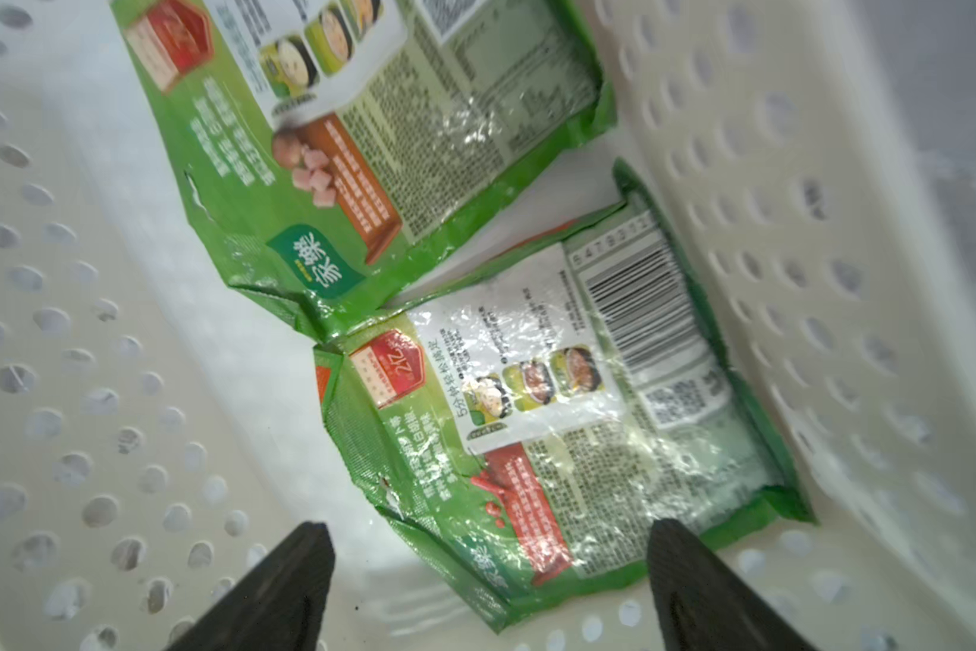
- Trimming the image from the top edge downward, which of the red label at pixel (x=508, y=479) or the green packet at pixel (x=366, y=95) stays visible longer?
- The red label
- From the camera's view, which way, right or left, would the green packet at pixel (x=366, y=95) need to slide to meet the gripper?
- Right
